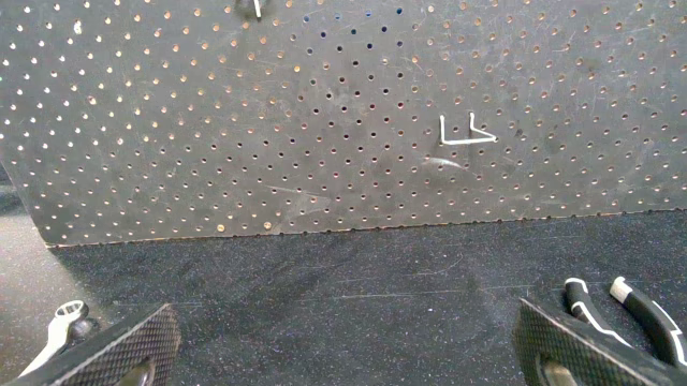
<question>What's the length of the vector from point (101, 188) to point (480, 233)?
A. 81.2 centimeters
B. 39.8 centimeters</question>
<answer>B</answer>
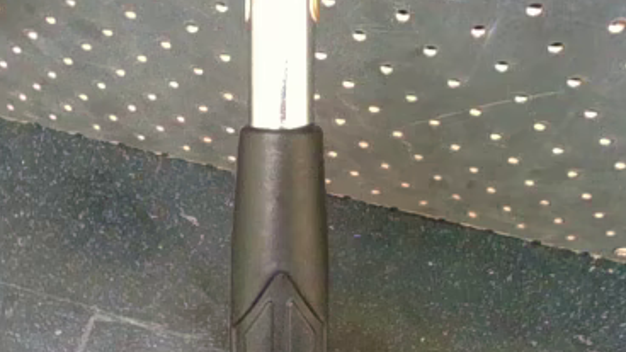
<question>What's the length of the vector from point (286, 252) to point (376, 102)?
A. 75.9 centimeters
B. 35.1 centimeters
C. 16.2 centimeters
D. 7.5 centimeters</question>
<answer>C</answer>
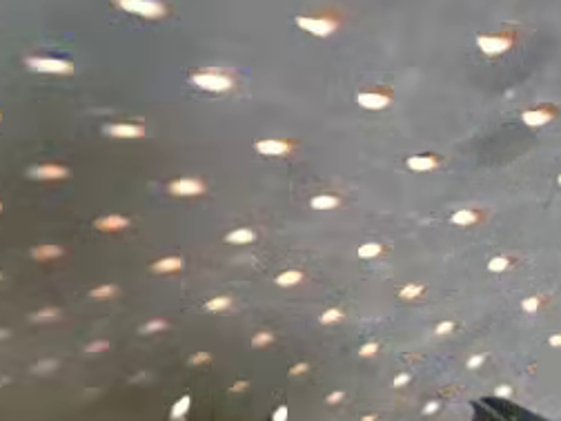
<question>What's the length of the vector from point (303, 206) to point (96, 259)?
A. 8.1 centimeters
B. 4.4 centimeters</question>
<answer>B</answer>
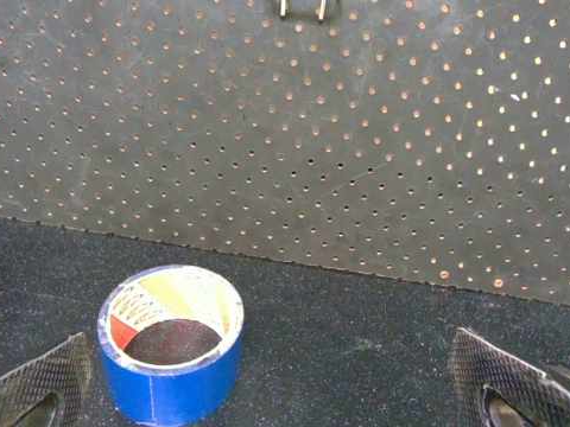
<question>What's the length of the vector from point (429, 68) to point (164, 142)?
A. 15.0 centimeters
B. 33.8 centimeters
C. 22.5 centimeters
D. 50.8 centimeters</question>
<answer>C</answer>
